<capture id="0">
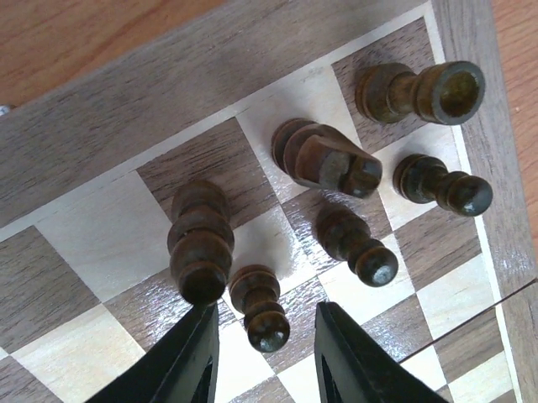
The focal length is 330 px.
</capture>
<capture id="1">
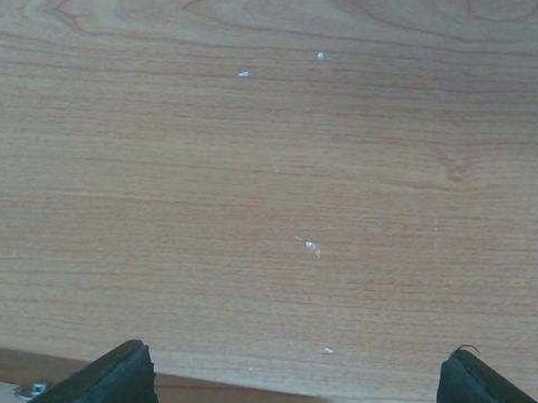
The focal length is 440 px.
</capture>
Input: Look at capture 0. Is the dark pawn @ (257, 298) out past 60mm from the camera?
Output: Yes.
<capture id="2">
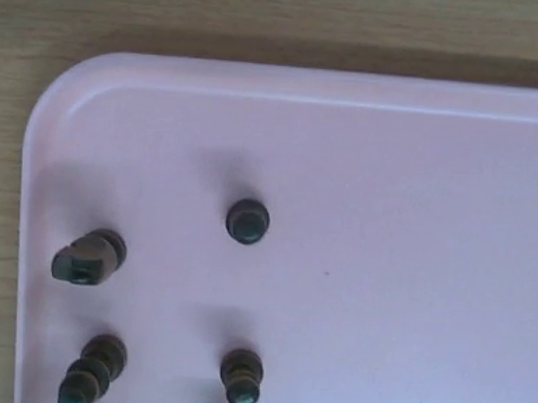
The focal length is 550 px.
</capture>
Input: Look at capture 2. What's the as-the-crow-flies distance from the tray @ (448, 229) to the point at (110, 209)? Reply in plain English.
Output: As the crow flies, the tray @ (448, 229) to the point at (110, 209) is 121mm.
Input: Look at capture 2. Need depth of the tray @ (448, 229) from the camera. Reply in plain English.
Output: The distance between the lens and the tray @ (448, 229) is 201mm.
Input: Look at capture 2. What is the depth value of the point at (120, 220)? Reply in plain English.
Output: The image puts the point at (120, 220) at a depth of 193mm.
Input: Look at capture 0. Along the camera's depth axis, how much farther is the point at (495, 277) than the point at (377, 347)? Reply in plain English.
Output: The camera's distance to the point at (495, 277) is greater than its distance to the point at (377, 347) by 66mm.
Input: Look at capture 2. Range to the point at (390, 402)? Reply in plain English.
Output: The point at (390, 402) lies at roughly 204mm from the camera.
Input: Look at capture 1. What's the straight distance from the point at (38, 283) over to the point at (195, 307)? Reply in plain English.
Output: The point at (195, 307) lies at a distance from the point at (38, 283) of about 83mm.
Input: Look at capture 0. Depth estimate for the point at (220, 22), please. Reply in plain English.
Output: The distance between the lens and the point at (220, 22) is 81mm.
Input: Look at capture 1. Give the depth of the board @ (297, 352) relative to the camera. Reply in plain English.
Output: The camera depth at the board @ (297, 352) is 190mm.
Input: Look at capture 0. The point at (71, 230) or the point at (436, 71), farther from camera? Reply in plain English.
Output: Given the point at (71, 230) and the point at (436, 71), the farther one from the lens is the point at (71, 230).
